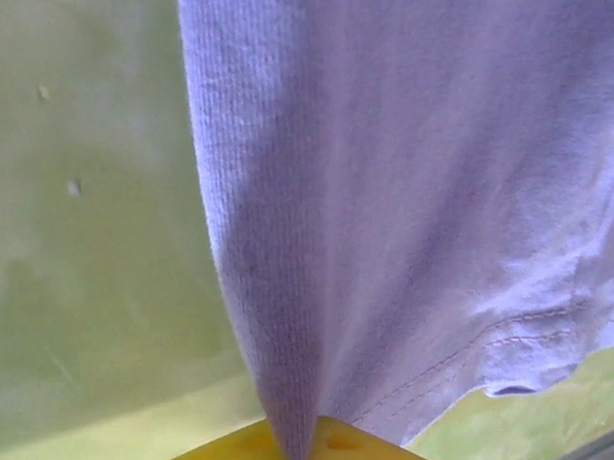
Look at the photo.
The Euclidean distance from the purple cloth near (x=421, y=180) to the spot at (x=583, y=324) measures 9 cm.
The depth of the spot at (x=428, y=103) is 9 cm.
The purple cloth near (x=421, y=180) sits 10 cm from the camera.
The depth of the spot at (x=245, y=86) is 7 cm.
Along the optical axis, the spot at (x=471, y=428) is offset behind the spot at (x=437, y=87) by 7 cm.
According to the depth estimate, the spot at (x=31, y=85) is 7 cm from the camera.
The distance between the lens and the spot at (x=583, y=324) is 15 cm.
